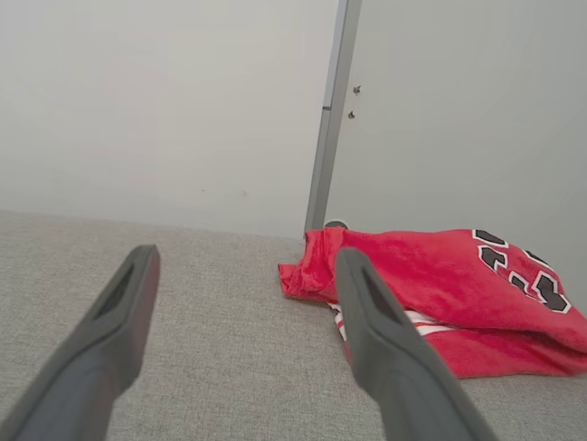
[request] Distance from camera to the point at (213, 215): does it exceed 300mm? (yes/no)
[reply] Yes.
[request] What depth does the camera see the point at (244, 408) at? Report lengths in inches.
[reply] Approximately 10.4in.
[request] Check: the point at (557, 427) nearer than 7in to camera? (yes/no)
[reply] No.
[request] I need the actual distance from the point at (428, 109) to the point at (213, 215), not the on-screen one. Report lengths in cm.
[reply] Approximately 34.7cm.
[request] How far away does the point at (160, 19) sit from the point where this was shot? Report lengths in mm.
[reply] Approximately 539mm.
